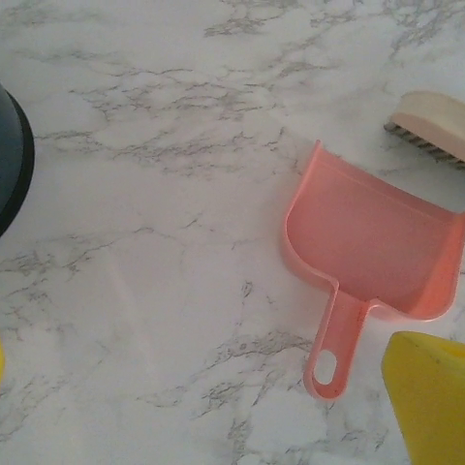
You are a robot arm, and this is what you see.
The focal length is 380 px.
1. In the approach direction, what's the distance between the fingertips and the pink dustpan at <369, 246>? In millimetres, please. A rough figure will do. Write numbers in words.
two hundred three millimetres
2. how far ahead along the gripper direction is the cream brush at <452, 130>
In millimetres, please. A rough figure will do. Write numbers in words.
two hundred twenty millimetres
3. For the cream brush at <452, 130>, what's the left/right correction for the gripper? In millimetres, please. A rough figure will do. Write numbers in words.
right by one hundred ninety-four millimetres
4. Sideways move to line up with the pink dustpan at <369, 246>, please. In millimetres, please. A rough figure will do. Write numbers in words.
right by one hundred forty-six millimetres
